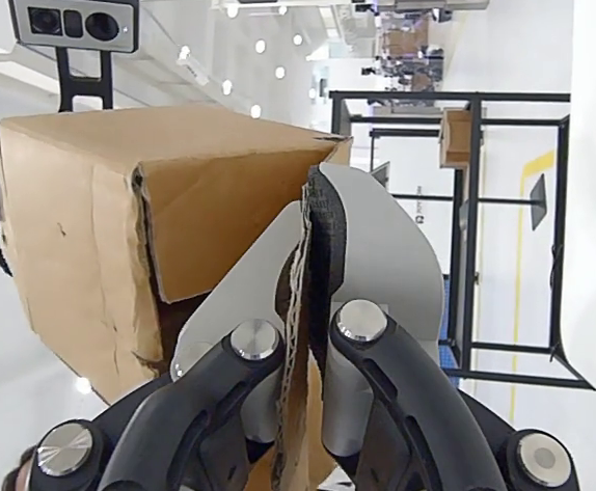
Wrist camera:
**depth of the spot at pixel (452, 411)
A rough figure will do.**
Roughly 8cm from the viewpoint.

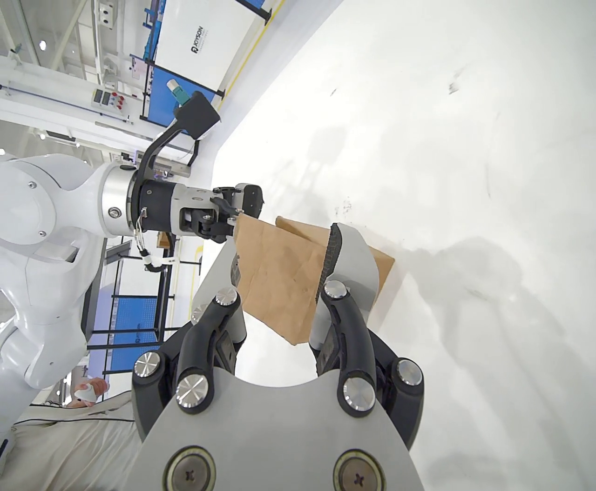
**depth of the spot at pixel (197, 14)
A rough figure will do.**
Roughly 228cm from the viewpoint.

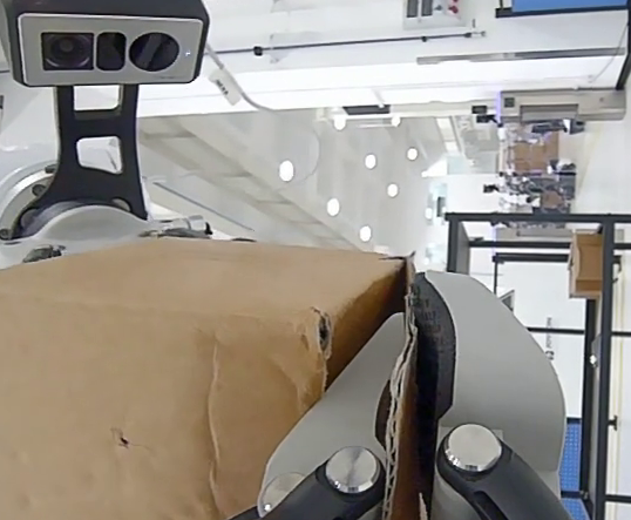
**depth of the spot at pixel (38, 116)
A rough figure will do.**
Roughly 345cm from the viewpoint.

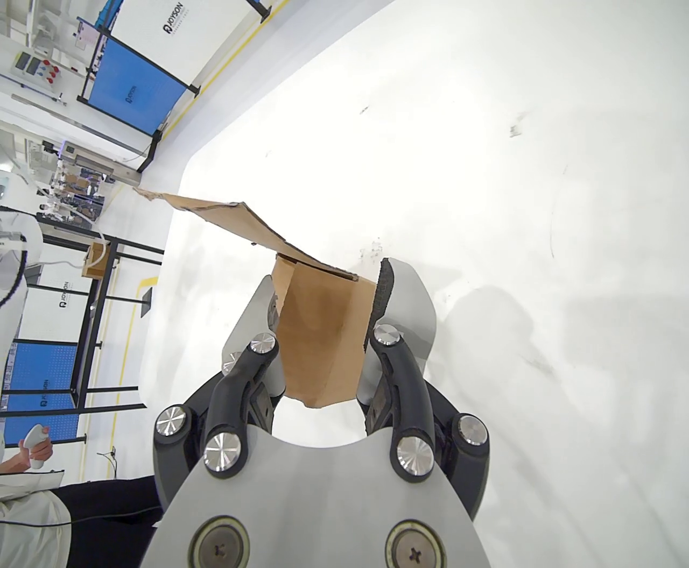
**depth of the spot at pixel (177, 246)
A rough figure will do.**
Roughly 56cm from the viewpoint.

